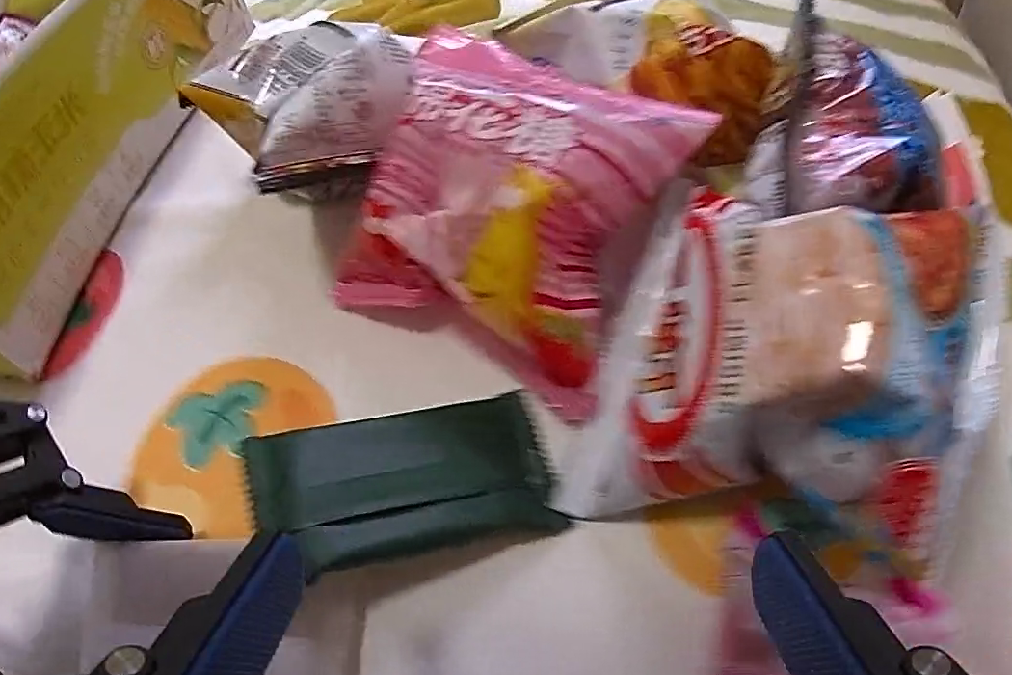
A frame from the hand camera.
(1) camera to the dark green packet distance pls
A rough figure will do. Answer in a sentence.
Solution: It's roughly 16 centimeters from the lens.
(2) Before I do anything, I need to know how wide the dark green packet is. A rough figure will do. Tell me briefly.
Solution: Roughly 4 centimeters.
